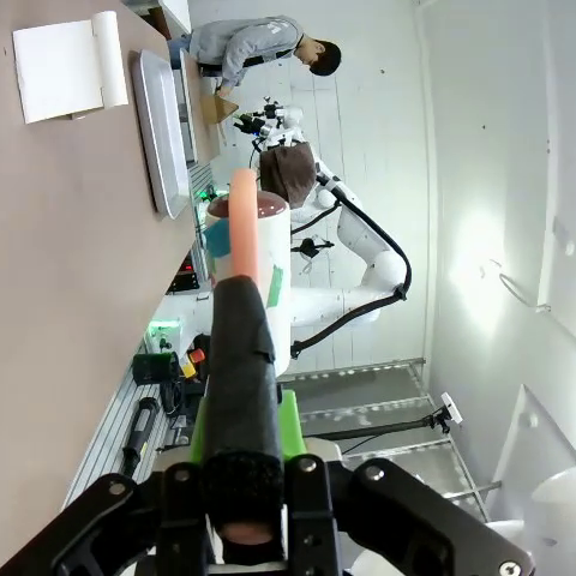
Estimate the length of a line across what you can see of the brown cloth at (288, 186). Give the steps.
Actual size: about 14.9 cm
Edge pixels: (283, 146), (292, 208)
Size in pixels = sqrt((292 - 283)^2 + (208 - 146)^2) = 63 px
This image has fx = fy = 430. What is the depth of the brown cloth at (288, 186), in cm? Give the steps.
Depth = focal length * actual size / size in pixels = 430 * 14.9 / 63 = 101.7 cm
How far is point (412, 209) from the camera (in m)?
4.01
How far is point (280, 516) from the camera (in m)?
0.10
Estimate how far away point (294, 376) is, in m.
4.79
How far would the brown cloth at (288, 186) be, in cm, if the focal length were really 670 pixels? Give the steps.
Depth = focal length * actual size / size in pixels = 670 * 14.9 / 63 = 158.5 cm
